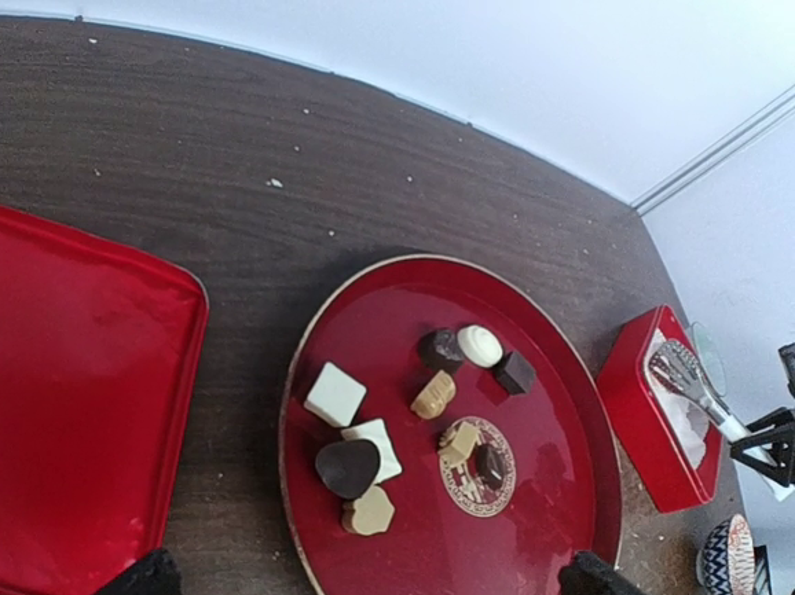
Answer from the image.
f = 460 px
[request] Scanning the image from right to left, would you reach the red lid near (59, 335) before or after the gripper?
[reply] after
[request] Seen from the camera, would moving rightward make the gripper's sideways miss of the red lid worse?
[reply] yes
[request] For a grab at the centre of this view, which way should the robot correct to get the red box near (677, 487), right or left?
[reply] right
